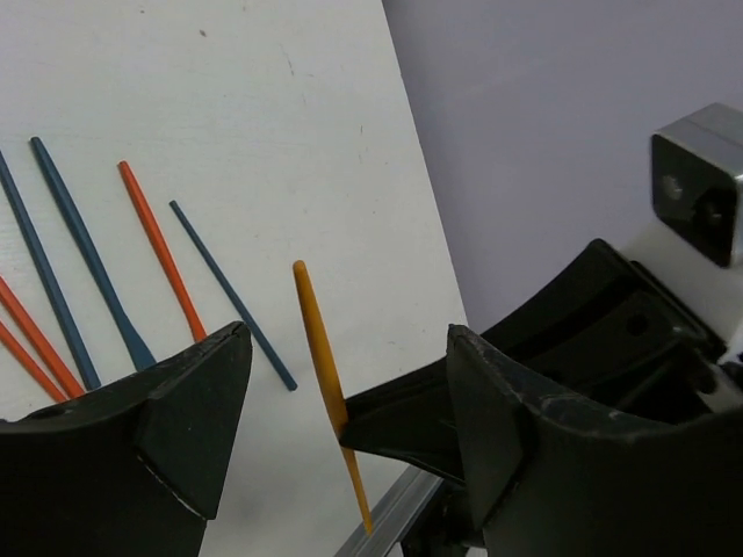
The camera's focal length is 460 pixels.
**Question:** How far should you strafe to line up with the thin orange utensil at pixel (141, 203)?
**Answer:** Left: 0.150 m.

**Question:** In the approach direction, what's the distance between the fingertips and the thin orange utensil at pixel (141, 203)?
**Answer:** 0.160 m.

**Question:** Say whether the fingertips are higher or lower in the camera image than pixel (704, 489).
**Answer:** Higher.

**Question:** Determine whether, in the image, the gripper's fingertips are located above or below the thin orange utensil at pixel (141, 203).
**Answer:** Below.

